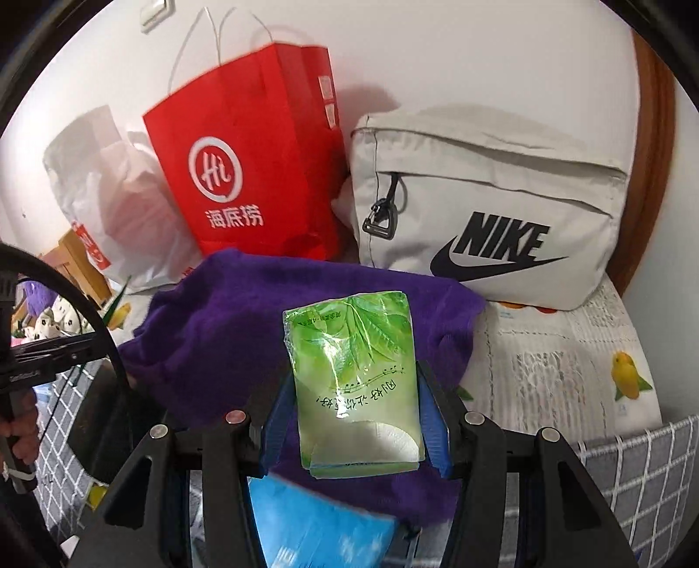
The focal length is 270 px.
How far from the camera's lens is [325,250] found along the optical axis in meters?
0.310

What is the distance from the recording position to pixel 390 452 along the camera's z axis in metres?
0.092

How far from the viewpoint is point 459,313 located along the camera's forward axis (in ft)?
0.718

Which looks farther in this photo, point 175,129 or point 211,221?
point 211,221

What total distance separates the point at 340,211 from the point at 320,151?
0.076 meters

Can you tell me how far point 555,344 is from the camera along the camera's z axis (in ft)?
0.718

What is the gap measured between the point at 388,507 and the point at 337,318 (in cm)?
11.7

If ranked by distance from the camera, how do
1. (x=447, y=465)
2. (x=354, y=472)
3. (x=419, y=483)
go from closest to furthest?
1. (x=447, y=465)
2. (x=354, y=472)
3. (x=419, y=483)

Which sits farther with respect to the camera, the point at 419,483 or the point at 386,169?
the point at 386,169

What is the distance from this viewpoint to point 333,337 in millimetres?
108

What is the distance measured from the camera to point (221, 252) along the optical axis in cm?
34.1

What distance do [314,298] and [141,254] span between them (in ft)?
0.958

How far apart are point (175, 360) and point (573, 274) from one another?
45.4cm

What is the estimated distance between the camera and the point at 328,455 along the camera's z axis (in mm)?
92

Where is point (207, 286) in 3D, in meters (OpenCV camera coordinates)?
(-0.206, -0.015, 0.336)

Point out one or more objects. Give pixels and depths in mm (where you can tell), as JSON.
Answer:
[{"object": "pale green tissue pack", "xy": [354, 385], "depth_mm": 100}, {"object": "grey Nike pouch", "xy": [489, 209], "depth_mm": 212}, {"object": "purple towel", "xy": [245, 323], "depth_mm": 290}, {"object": "blue box", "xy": [315, 528]}]

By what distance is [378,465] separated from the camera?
90mm

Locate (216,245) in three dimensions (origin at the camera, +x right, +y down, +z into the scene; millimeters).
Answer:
(-201, -75, 351)
